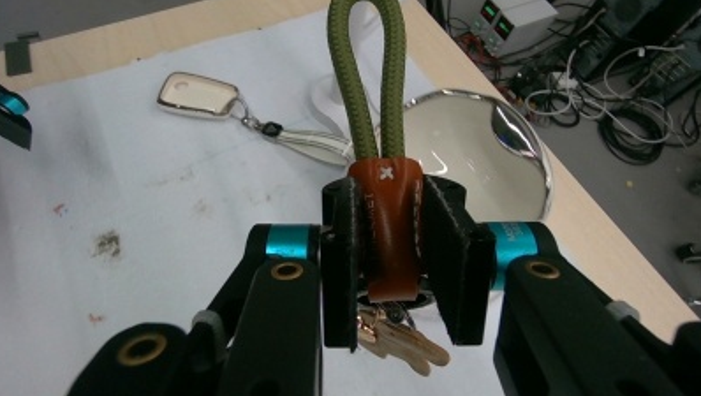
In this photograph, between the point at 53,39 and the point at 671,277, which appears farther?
the point at 671,277

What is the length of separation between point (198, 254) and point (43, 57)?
0.28 m

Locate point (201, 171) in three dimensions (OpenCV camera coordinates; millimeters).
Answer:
(-129, -23, 333)

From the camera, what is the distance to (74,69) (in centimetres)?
38.4

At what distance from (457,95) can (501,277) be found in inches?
8.38

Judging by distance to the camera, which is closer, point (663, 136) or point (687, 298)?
point (687, 298)

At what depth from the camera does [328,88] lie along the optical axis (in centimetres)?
37.4

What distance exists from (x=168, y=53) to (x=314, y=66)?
0.487 feet

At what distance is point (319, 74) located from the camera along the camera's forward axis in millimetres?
398

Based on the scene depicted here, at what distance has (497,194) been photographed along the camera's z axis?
11.15 inches

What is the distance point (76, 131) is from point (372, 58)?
29.3cm

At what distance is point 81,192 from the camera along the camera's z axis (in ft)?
1.02

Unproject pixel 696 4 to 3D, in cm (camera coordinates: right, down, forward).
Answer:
(108.8, -60.9, 119.5)

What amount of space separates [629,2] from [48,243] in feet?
5.02

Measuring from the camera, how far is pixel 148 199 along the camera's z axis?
31.5 cm

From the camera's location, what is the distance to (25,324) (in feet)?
0.87

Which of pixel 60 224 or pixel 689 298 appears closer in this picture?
pixel 60 224

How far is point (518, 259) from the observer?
7.1 cm

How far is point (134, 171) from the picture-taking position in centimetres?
32.5

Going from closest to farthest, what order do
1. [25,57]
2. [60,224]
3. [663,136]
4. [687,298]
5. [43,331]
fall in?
[43,331]
[60,224]
[25,57]
[687,298]
[663,136]

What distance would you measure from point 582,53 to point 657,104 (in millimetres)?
319

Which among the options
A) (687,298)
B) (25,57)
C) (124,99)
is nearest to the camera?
(124,99)

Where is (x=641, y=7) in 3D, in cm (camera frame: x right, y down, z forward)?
(87.7, -57.3, 113.8)
